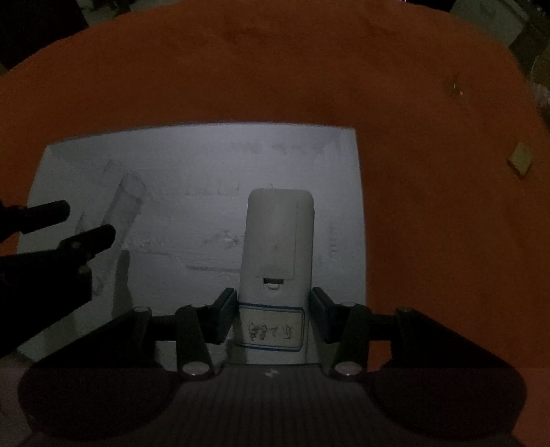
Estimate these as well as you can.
Question: Which has the lower depth value, the point at (81,75) or the point at (363,271)?
Answer: point at (363,271)

Question: For this image, determine the depth of the point at (323,200). (in centimetres) Roughly is fine. Number only.
Answer: 20

Question: Say how far the point at (81,75) is from the point at (100,99). (in centimetres) Roughly is fine. Number only.
Answer: 13

Question: Work out how far the point at (100,99) is from the camera's viewpoint. (in centimetres) Roughly is fine. Number only.
Answer: 30

